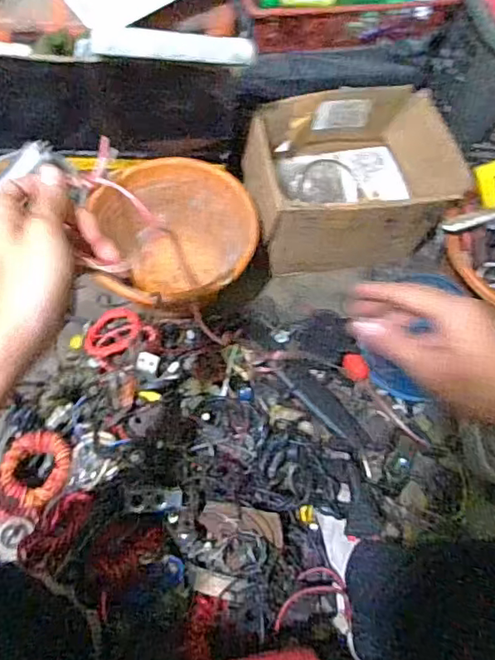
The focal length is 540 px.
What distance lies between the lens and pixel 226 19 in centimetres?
81.4

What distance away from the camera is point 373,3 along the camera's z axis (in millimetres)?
821

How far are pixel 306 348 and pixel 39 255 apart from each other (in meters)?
0.610

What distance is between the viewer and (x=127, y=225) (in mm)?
863

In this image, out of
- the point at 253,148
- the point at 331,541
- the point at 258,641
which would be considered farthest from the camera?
the point at 253,148

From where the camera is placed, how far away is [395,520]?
2.642ft

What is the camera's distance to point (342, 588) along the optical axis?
725 mm

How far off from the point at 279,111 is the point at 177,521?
634 mm

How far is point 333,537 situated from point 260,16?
74.5cm

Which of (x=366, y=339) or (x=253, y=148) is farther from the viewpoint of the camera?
(x=253, y=148)

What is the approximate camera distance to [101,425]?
747mm

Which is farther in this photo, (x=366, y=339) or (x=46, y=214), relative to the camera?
(x=366, y=339)

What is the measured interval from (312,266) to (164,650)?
0.576 m

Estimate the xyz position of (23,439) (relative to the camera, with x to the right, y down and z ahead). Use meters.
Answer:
(-0.306, 0.147, 0.728)

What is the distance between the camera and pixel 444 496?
84.0cm

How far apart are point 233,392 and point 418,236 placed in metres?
0.405

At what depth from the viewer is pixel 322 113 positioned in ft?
2.886

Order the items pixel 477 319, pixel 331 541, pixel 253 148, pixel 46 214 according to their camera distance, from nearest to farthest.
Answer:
pixel 46 214 < pixel 477 319 < pixel 331 541 < pixel 253 148

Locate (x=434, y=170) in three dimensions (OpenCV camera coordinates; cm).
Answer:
(28.8, -25.2, 84.8)

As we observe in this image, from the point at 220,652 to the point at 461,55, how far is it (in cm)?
93.3

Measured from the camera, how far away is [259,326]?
87.7 cm

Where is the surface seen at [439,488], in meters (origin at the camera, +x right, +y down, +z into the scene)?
(0.275, 0.227, 0.841)
